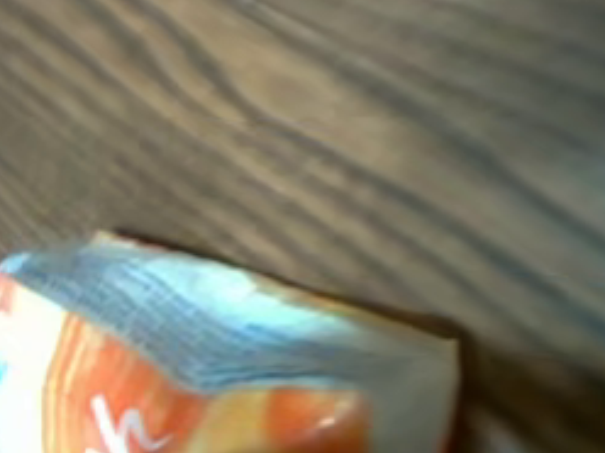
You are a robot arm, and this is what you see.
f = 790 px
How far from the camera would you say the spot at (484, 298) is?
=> 107 mm
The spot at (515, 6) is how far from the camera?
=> 102 mm
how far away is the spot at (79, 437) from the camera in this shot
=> 106 mm
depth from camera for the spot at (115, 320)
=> 113 mm
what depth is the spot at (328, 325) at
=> 113 mm
